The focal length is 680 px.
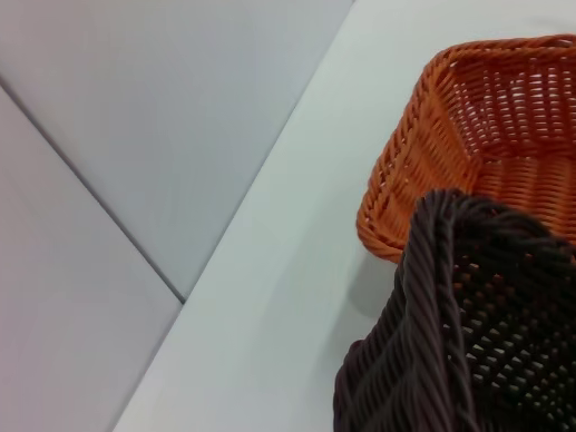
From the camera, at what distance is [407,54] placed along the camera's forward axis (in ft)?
2.189

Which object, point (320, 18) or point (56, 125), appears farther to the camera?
point (320, 18)

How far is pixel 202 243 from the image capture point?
1.913ft

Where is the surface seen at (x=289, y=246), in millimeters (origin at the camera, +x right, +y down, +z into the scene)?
(1, 26, 575)

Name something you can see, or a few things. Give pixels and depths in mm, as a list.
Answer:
- orange basket (533, 127): 519 mm

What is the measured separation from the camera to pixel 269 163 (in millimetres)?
644

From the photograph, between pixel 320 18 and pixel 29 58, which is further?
pixel 320 18

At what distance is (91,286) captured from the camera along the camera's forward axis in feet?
1.596

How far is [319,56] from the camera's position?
0.692 metres

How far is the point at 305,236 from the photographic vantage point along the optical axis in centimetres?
57.4

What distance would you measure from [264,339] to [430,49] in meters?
0.327

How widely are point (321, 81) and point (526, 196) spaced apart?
25.9cm

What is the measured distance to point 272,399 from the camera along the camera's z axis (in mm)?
486

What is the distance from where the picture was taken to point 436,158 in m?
0.510

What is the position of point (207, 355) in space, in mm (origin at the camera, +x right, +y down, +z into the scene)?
(-63, 111, 533)

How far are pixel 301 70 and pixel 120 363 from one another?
32.7 centimetres

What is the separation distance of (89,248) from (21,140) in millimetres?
95
